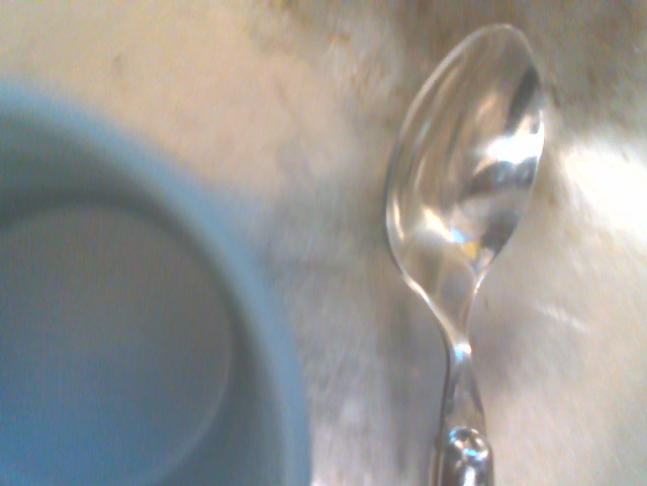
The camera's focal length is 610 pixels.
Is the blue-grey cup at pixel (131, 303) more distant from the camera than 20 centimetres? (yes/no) no
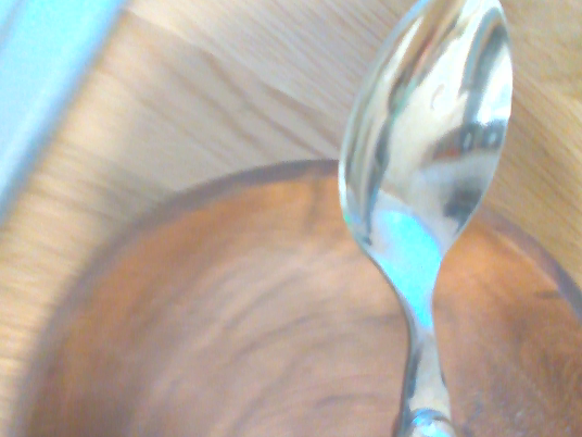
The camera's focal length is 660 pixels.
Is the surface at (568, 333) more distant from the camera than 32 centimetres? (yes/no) no
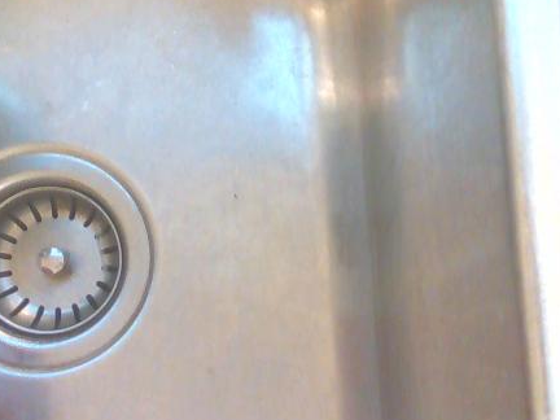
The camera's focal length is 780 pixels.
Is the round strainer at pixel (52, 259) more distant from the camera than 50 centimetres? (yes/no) no
